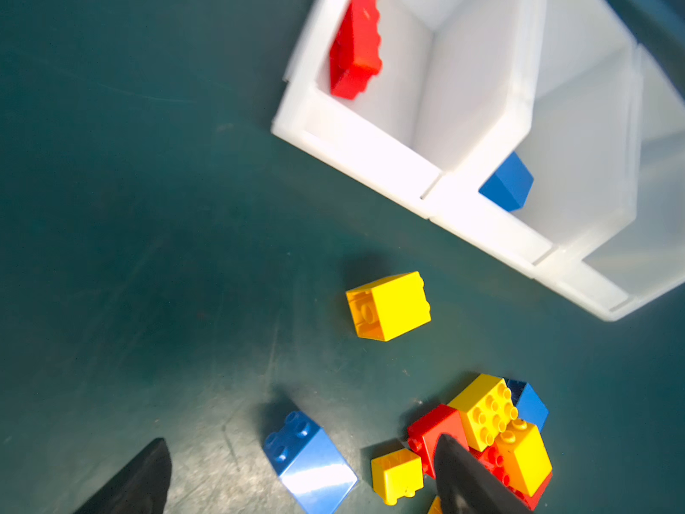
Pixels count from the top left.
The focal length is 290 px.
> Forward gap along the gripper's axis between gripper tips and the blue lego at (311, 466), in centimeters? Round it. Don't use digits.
three centimetres
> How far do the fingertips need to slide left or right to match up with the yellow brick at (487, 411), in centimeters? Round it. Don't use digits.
right: fourteen centimetres
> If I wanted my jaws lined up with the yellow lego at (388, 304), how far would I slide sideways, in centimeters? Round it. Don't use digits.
right: five centimetres
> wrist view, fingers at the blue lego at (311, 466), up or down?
down
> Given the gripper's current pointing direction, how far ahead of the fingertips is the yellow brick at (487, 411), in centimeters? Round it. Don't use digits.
nine centimetres
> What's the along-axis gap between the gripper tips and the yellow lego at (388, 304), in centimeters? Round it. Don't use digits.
nine centimetres
